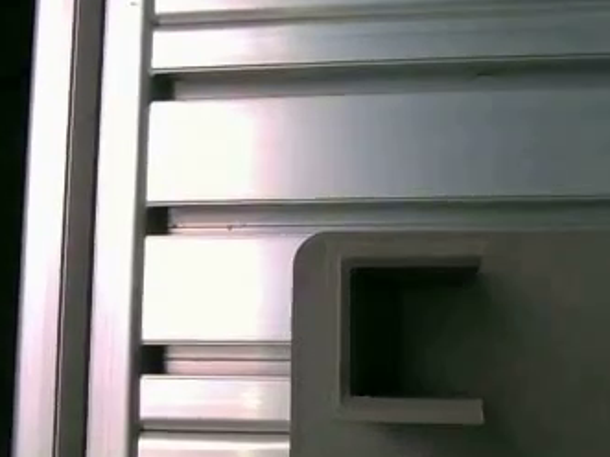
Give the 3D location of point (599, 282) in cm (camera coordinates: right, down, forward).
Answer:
(7.6, 1.4, 18.4)

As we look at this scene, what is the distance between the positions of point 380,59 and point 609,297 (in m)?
0.088

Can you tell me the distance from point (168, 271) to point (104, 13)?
0.080 meters

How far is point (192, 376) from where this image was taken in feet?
0.644

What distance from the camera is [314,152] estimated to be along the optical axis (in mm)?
200

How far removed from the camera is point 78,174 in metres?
0.207

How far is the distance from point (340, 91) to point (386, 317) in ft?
0.212

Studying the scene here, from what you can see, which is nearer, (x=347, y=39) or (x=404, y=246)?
(x=404, y=246)

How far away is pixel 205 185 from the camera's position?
0.663 feet

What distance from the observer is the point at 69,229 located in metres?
0.205

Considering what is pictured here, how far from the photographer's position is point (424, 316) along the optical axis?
18.6 cm

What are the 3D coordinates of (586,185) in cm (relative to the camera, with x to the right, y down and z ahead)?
(7.4, -1.1, 19.0)

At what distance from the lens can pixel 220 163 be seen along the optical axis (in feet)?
0.666

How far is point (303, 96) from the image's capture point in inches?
8.11

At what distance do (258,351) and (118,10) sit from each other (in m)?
0.105

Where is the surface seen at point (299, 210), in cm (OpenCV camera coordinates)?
(-0.1, -0.5, 20.2)

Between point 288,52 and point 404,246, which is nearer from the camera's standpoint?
point 404,246

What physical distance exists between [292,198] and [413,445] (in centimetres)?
7.2

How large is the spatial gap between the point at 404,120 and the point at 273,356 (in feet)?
0.238

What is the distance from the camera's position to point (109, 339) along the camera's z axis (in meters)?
0.198
